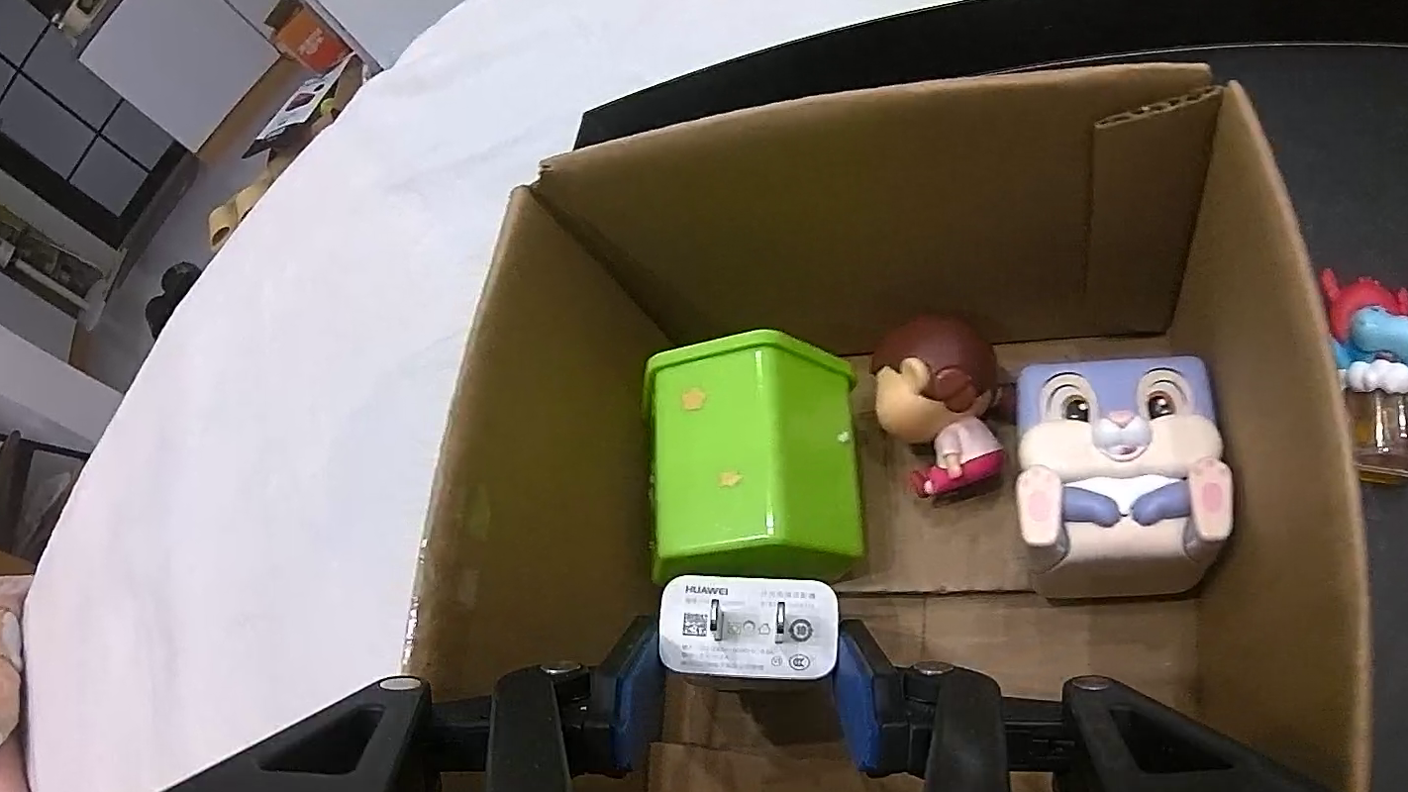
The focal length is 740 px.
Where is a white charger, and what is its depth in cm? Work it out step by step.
Pixel: (749, 632)
Opposite edges: (658, 625), (838, 632)
Span in pixels = √((838 − 658)² + (632 − 625)²) = 180 px
True span ≈ 3.1 cm
Depth = focal length × true span ÷ span in pixels = 740 × 3.1 ÷ 180 = 12.7 cm
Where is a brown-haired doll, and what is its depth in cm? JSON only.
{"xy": [942, 399], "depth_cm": 16.5}
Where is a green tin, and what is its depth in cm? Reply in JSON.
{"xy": [754, 458], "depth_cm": 15.7}
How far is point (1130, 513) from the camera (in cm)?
12.9
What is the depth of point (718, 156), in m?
0.14
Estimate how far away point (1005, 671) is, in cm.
16.9
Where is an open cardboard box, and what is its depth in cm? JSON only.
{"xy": [1313, 557], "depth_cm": 8.4}
